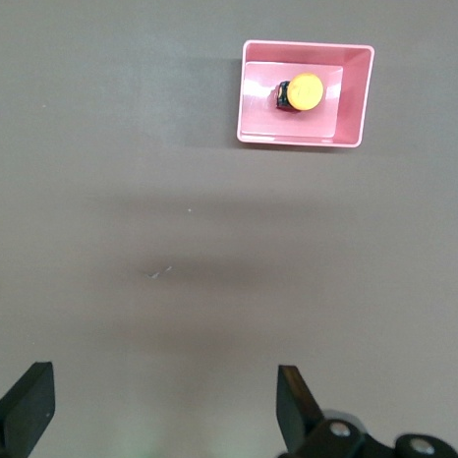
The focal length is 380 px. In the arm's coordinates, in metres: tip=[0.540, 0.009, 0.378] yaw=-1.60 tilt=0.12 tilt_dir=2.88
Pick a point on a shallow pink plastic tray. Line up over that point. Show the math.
Shallow pink plastic tray: at (334, 122)
Going straight down, the gripper lands at: (191, 216)
Gap right in the image ≈ 0.190 m
Gap up in the image ≈ 0.126 m
Image right, in the arm's axes = (cos(yaw), sin(yaw)) = (cos(-1.60), sin(-1.60)) = (-0.029, -1.000)
Image up, in the arm's axes = (-sin(yaw), cos(yaw)) = (1.000, -0.029)
Move = gap right × image right + gap up × image up = 0.190 × (-0.029, -1.000) + 0.126 × (1.000, -0.029) = (0.120, -0.194) m
Goal = tip + move = (0.540, 0.009) + (0.120, -0.194) = (0.660, -0.185) m
Distance to move = √(0.120² + (-0.194)²) = 0.228 m
Lined up before moving (within 0.02 m)? 0.228 ≥ 0.02, so no
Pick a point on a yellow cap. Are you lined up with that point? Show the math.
Yellow cap: at (306, 86)
Going straight down, the gripper lands at: (191, 216)
Gap right in the image ≈ 0.129 m
Gap up in the image ≈ 0.159 m
Image right, in the arm's axes = (cos(yaw), sin(yaw)) = (cos(-1.60), sin(-1.60)) = (-0.029, -1.000)
Image up, in the arm's axes = (-sin(yaw), cos(yaw)) = (1.000, -0.029)
Move = gap right × image right + gap up × image up = 0.129 × (-0.029, -1.000) + 0.159 × (1.000, -0.029) = (0.155, -0.134) m
Goal = tip + move = (0.540, 0.009) + (0.155, -0.134) = (0.695, -0.125) m
Distance to move = √(0.155² + (-0.134)²) = 0.205 m
Lined up (within 0.02 m)? 0.205 ≥ 0.02, so no
